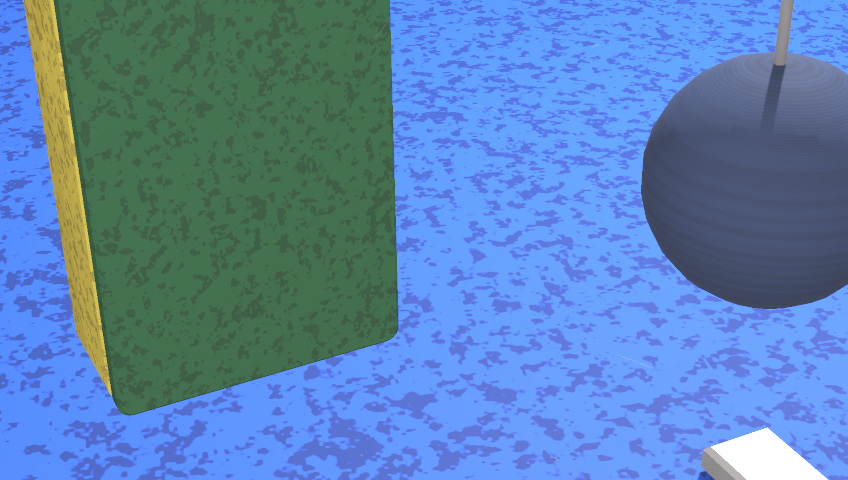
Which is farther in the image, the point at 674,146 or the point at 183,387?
the point at 674,146

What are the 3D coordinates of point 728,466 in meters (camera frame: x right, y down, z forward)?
(0.111, 0.083, 0.525)

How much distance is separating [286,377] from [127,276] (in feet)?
0.990

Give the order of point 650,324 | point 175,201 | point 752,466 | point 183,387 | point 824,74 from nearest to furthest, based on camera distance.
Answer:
point 175,201
point 183,387
point 824,74
point 752,466
point 650,324

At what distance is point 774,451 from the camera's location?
0.531 meters

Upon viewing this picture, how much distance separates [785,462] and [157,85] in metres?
0.325

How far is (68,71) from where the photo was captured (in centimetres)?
27.4

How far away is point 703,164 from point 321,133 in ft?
0.330

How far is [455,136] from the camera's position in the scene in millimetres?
800

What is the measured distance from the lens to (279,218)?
0.310m

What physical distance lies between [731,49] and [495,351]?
1.247 ft

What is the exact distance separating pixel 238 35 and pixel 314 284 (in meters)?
0.063

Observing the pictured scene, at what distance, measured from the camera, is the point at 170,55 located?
0.282 metres

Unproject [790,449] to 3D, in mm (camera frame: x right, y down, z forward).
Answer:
(136, 78, 532)

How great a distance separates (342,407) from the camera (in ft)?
1.895

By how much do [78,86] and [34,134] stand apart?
21.79 inches

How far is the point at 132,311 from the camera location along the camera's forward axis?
303 mm

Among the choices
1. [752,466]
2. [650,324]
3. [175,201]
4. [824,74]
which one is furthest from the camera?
[650,324]

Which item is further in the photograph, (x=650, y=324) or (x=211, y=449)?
(x=650, y=324)

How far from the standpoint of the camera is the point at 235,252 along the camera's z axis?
0.309 m

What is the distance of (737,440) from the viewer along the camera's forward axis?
1.763ft

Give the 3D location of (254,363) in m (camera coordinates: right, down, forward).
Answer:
(-0.038, 0.028, 0.324)
